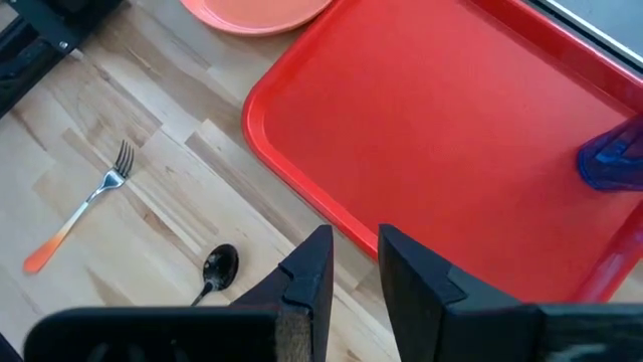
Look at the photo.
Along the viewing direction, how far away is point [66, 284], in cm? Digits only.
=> 40.0
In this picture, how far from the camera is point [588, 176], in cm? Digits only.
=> 37.0
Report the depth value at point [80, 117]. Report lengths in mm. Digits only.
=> 435
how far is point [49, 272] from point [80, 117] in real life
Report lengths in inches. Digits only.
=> 8.0
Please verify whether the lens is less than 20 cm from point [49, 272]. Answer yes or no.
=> No.
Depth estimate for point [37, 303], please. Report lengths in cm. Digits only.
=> 39.8
